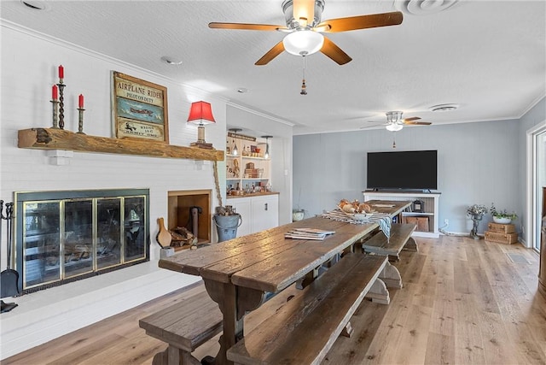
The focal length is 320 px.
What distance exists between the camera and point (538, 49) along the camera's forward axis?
2.75 m

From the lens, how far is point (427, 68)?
3.26m

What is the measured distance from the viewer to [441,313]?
2797 mm

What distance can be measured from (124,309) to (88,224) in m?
0.83

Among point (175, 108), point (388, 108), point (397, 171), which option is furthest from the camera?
point (397, 171)

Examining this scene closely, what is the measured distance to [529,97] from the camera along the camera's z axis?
441 cm

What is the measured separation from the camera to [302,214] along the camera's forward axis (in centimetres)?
774

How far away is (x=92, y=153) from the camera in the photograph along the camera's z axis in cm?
290

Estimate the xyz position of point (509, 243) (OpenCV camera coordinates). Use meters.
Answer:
(4.09, 1.05, 5.52)

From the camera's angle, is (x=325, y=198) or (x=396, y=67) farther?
(x=325, y=198)

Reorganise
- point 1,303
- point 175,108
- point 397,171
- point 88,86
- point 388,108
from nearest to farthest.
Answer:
1. point 1,303
2. point 88,86
3. point 175,108
4. point 388,108
5. point 397,171

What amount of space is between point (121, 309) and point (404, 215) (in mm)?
5471

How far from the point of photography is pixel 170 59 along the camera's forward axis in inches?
119

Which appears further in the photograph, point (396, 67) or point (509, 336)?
point (396, 67)

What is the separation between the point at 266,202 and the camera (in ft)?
20.0

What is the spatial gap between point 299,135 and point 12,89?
633 centimetres

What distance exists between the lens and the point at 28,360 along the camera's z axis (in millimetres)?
2100

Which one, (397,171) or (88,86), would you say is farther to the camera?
(397,171)

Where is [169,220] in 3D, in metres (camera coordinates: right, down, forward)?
(-1.35, 0.50, 4.15)

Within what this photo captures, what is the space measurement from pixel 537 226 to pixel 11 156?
6796 millimetres

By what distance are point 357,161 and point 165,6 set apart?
5.96 meters

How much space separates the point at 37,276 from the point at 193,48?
2264mm

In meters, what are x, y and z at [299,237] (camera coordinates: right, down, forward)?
(0.17, 0.35, 2.06)
